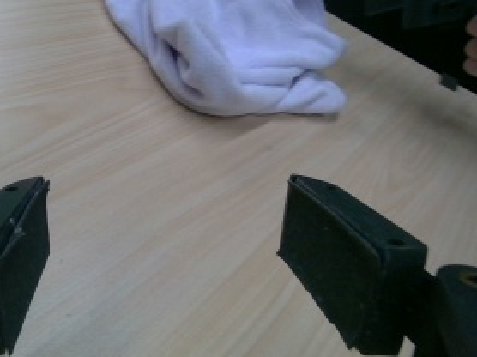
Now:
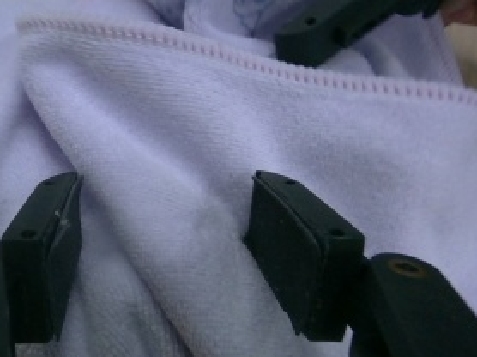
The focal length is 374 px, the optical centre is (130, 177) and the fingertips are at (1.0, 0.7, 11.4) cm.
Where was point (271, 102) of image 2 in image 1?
[320, 103]
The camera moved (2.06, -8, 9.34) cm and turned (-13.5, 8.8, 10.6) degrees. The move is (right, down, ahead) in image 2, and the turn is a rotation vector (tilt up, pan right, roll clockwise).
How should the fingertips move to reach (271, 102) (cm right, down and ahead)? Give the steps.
Match in image 1: (320, 103)
Lens distortion: small
Without the rotation = (320, 103) rotated by (13.5, -8.8, -10.6) degrees = (240, -17)
Disparity in y = -17 - 102 = -119 px
Pixels from centre = -17 - 177 = -194 px
Depth = (focal length · move down - pixels from centre · move ahead) / disparity = (374 · (-8) - (-194) · 9.34) / (-119) = (-2992 - (-1811.96)) / (-119) = -1180.04 / (-119) = 9.9 cm
Right of the camera = (x - centre x) · depth / focal length = (271 - 130) · 9.9 / 374 = 3.7 cm
Down from the camera = (y - centre y) · depth / focal length = (102 - 177) · 9.9 / 374 = -2.0 cm
From the fingertips = (right, down, depth) - fingertips = (3.7, -2.0, 9.9) - (1.0, 0.7, 11.4) = (2.7, -2.7, -1.5) cm
Would the fingertips close on that exact spot? no
